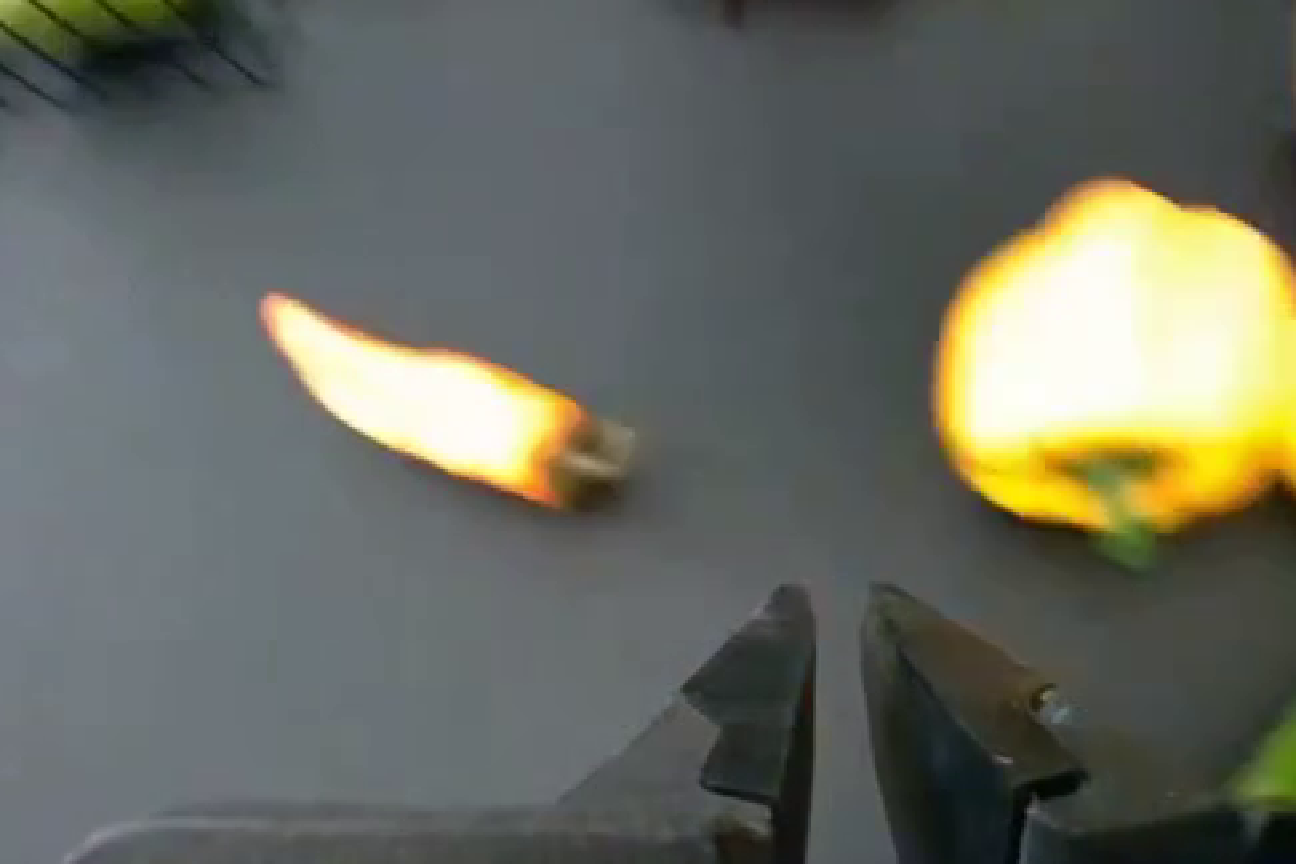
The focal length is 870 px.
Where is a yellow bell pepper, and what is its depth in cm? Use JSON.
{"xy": [1110, 390], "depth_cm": 18.1}
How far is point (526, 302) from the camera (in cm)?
30.4
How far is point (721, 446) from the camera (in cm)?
27.3
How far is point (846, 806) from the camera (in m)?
0.229
